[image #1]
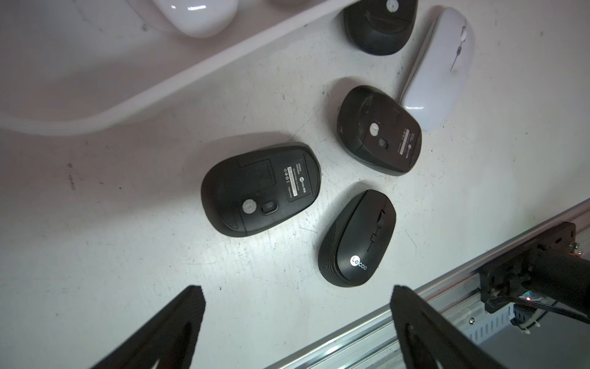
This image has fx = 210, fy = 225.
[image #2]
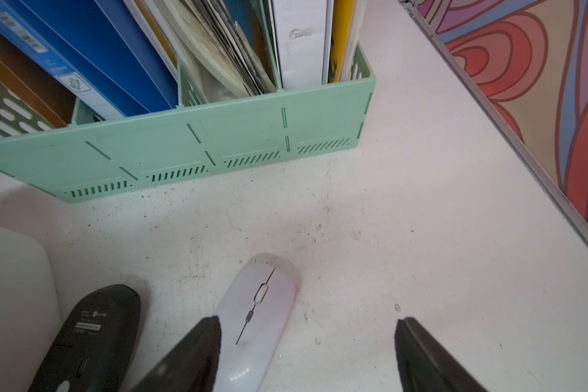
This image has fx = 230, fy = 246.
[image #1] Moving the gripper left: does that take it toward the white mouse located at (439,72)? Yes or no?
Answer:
No.
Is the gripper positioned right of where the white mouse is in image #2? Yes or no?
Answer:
Yes.
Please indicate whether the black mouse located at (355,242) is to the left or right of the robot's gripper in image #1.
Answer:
Right.
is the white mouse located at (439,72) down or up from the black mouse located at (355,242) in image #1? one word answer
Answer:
Up.
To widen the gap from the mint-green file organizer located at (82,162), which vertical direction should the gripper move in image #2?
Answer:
Down.
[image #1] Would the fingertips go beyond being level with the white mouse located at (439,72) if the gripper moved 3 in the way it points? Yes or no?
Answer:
No.
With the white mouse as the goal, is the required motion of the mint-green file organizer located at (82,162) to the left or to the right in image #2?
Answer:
Right.
